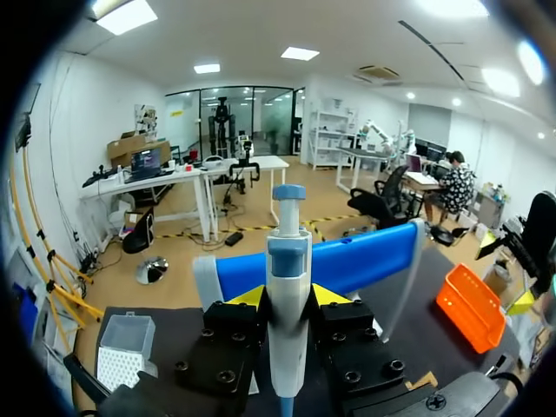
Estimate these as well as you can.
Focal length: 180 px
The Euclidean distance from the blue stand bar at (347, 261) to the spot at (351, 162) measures 5.03 m.
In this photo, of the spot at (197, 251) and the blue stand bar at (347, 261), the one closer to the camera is the blue stand bar at (347, 261).
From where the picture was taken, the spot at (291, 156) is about 5.56 m away.
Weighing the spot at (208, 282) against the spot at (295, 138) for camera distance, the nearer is the spot at (208, 282).
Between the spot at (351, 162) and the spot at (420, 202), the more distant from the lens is the spot at (351, 162).
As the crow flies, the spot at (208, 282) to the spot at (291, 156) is 5.77 m.
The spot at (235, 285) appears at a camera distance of 0.15 m.
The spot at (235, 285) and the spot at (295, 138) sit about 5.79 m from each other.
